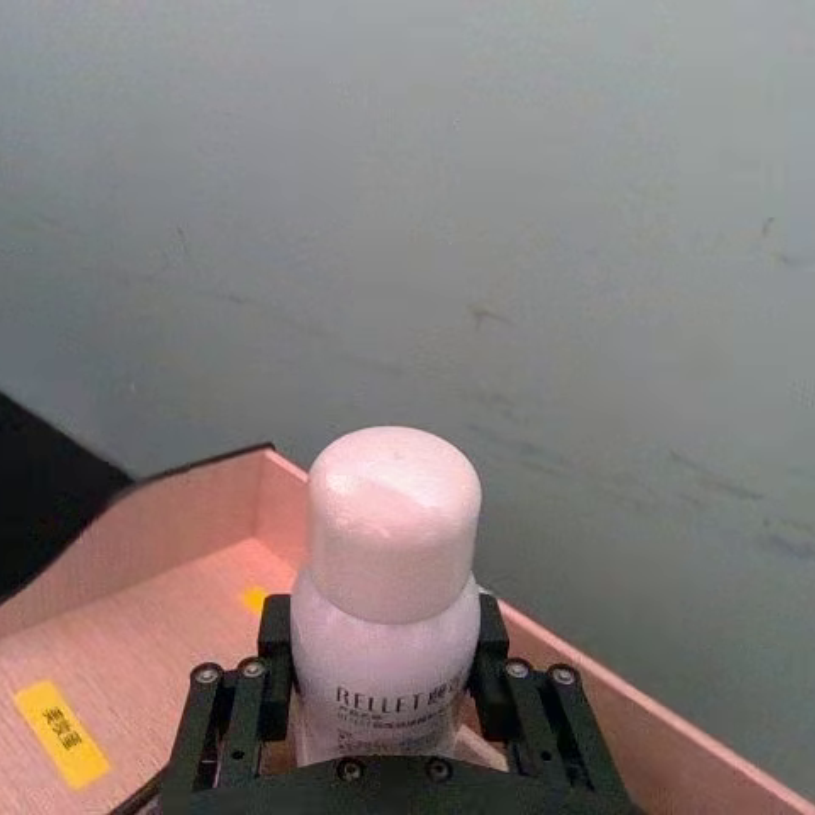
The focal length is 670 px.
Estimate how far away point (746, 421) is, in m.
0.28
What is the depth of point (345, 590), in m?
0.13
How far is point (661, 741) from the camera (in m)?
0.22
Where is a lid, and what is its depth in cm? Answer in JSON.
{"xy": [393, 491], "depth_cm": 12.1}
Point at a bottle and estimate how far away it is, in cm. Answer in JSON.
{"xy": [384, 593], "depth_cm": 12.4}
